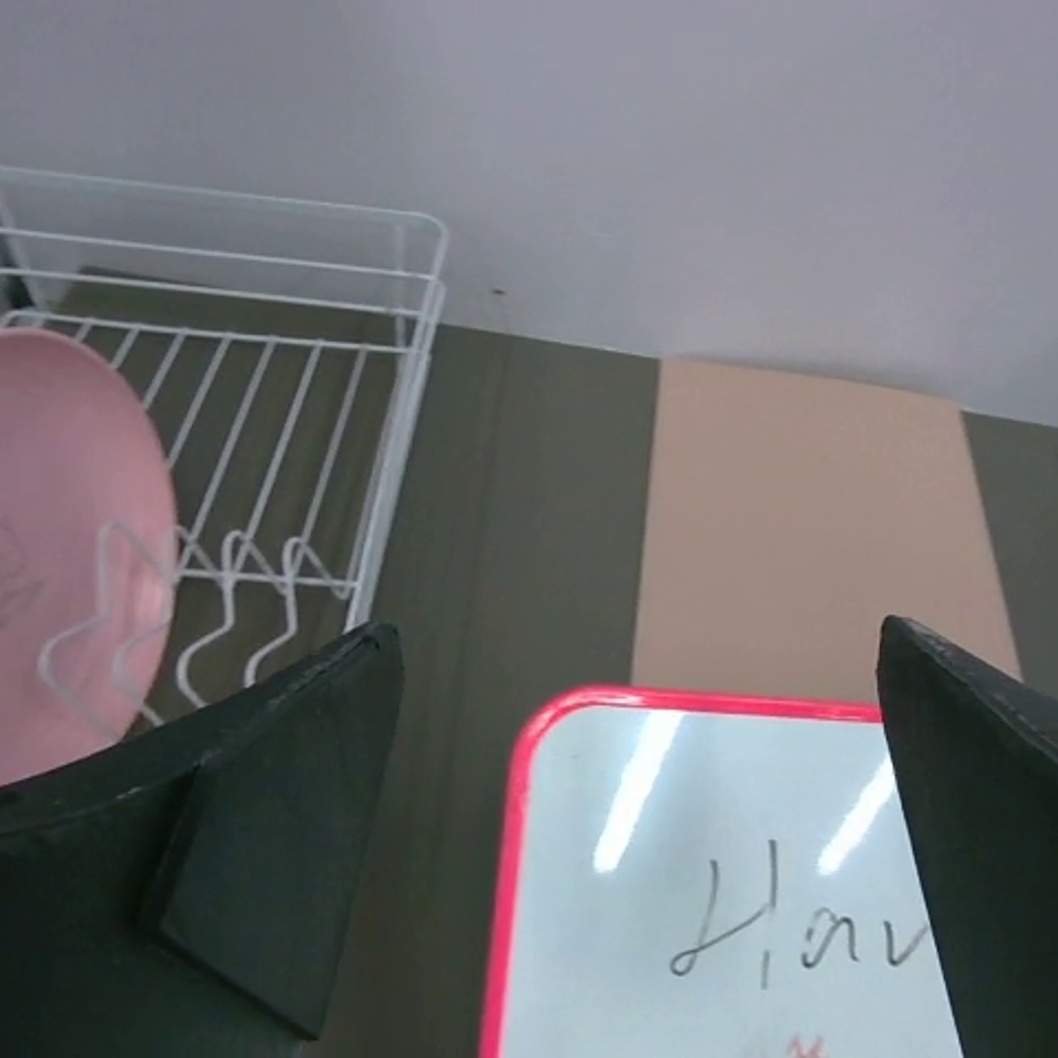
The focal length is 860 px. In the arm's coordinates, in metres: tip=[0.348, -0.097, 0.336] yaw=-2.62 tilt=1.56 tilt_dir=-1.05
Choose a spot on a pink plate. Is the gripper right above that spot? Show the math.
Pink plate: pixel (38, 452)
Going straight down, the gripper lands at: (525, 888)
Error right in the picture ~ -0.224 m
Error up in the picture ~ 0.182 m
Picture right, in the arm's axes = (cos(yaw), sin(yaw)) = (cos(-2.62), sin(-2.62)) = (-0.867, -0.498)
Picture up, in the arm's axes = (-sin(yaw), cos(yaw)) = (0.498, -0.867)
Move = error right * picture right + error up * picture up = -0.224 * (-0.867, -0.498) + 0.182 * (0.498, -0.867) = (0.285, -0.046) m
New position = tip + move = (0.348, -0.097) + (0.285, -0.046) = (0.633, -0.143) m
Length of the move = sqrt(0.285**2 + (-0.046)**2) = 0.289 m
Lined up (within 0.02 m)? 0.289 >= 0.02, so no
